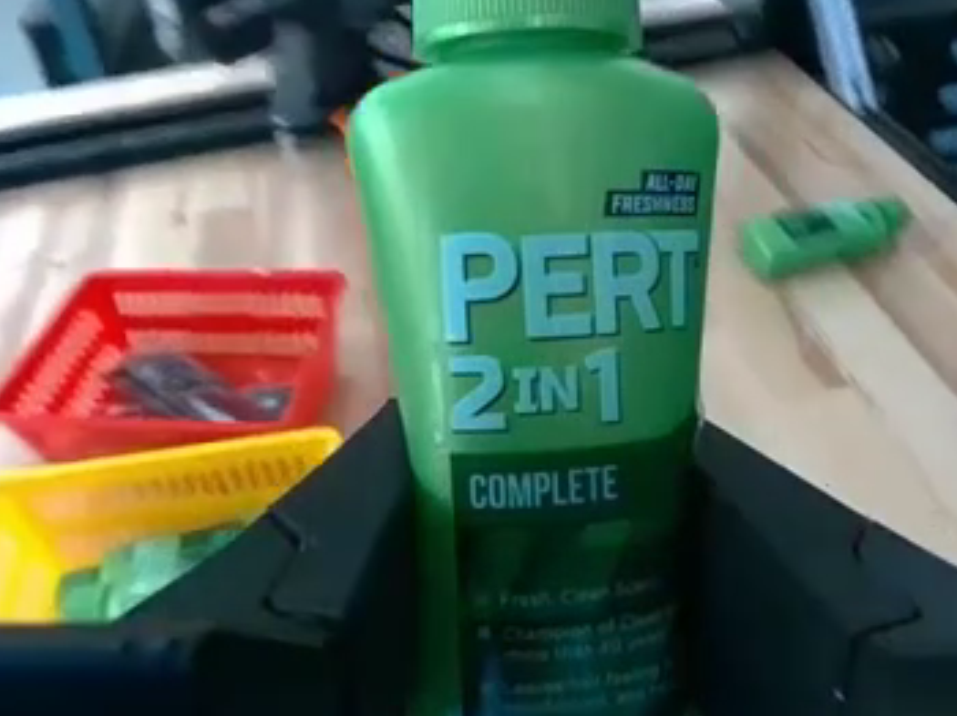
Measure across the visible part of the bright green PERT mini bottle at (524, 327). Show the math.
True size ≈ 3.0 cm
Edges: (390, 328), (702, 327)
Size in the image = √((702 - 390)² + (328 - 327)²) = 312 px
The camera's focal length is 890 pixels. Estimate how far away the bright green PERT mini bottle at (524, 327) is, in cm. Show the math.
Depth = focal length · true size / size in the image = 890 · 3.0 / 312 = 8.6 cm
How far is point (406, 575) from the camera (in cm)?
8.3
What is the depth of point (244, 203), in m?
0.763
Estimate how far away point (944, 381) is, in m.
0.496
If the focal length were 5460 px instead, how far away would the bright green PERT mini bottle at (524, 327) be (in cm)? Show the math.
Depth = focal length · true size / size in the image = 5460 · 3.0 / 312 = 52.5 cm
